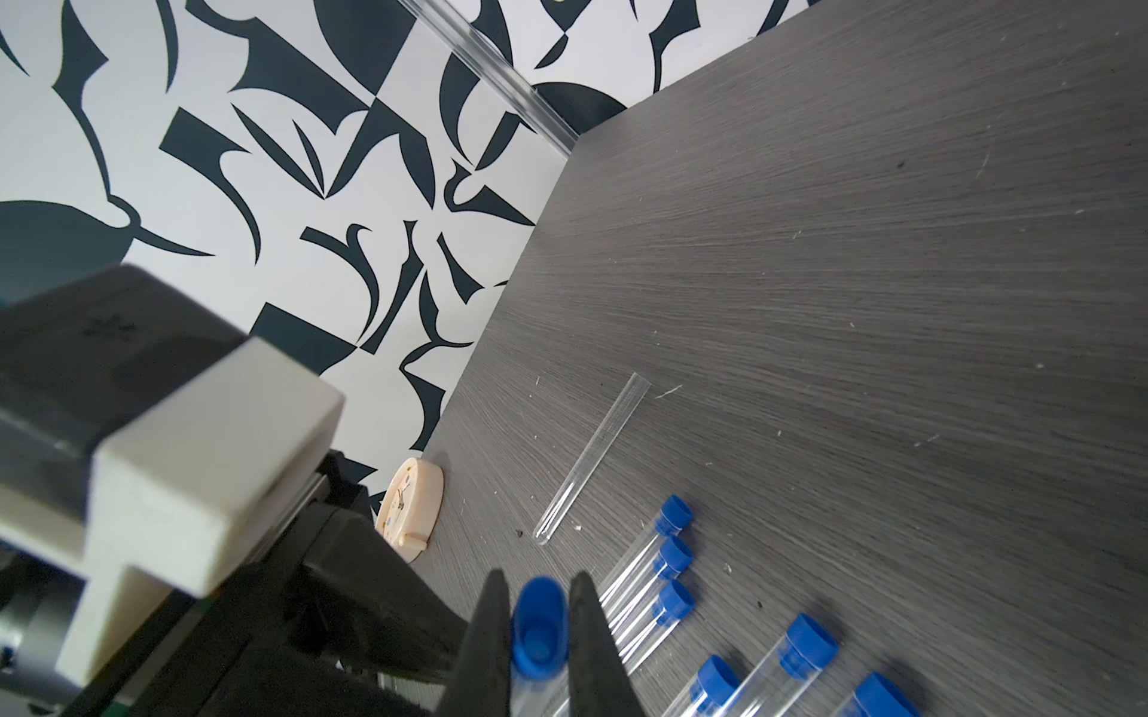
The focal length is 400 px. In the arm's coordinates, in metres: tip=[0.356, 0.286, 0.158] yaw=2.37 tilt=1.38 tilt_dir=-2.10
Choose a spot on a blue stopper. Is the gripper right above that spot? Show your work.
Blue stopper: at (540, 628)
Going straight down, the gripper lands at: (556, 590)
Error right in the image: about 0.011 m (measured parallel to the ground, though from here the point appears left of the landing spot)
Error up in the image: about -0.011 m
Image right, in the arm's axes = (cos(yaw), sin(yaw)) = (cos(2.37), sin(2.37)) = (-0.717, 0.697)
Image up, in the arm's axes = (-sin(yaw), cos(yaw)) = (-0.697, -0.717)
Move = error right * image right + error up * image up = 0.011 * (-0.717, 0.697) + (-0.011) * (-0.697, -0.717) = (0.000, 0.016) m
Target = tip + move = (0.356, 0.286) + (0.000, 0.016) = (0.356, 0.302) m
Distance to move = sqrt(0.000^2 + 0.016^2) = 0.016 m
Lined up (within 0.02 m)? 0.016 < 0.02, so yes
